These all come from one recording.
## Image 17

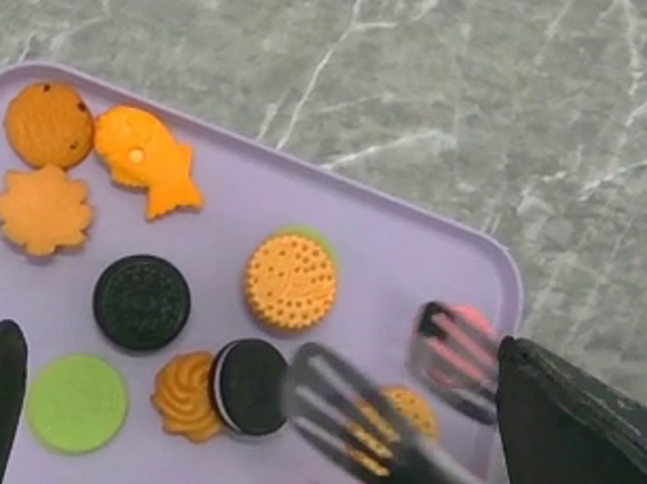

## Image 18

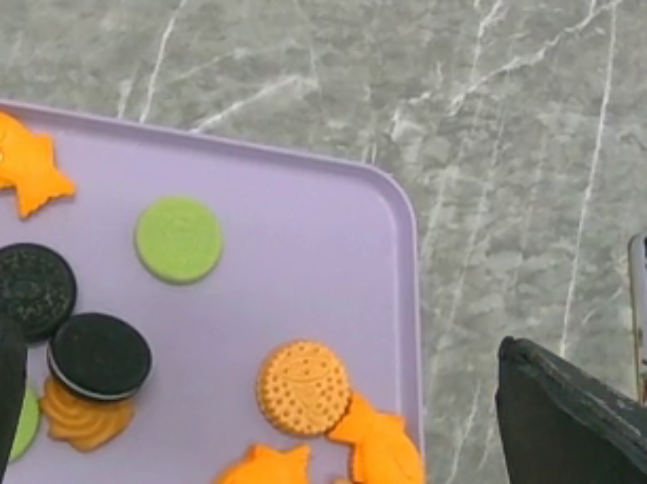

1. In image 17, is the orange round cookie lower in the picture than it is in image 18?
no
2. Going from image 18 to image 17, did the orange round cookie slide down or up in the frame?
up
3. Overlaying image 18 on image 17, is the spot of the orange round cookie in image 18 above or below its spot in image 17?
below
